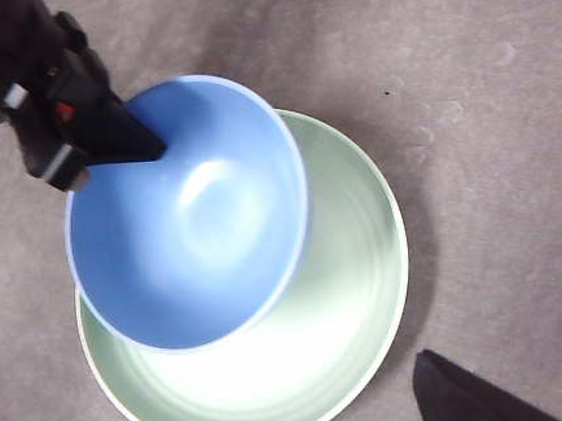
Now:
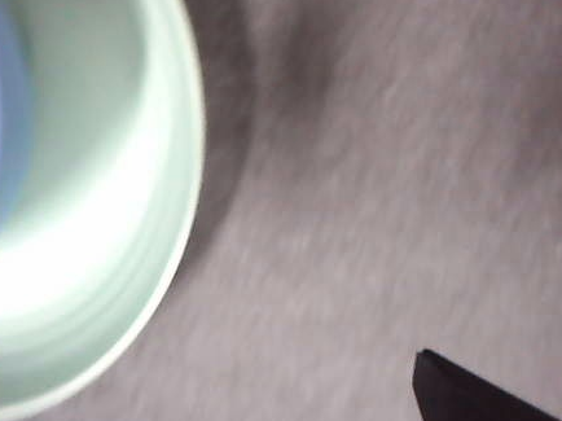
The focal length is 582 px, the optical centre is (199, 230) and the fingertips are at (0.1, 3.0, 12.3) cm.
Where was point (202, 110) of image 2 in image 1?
[406, 272]
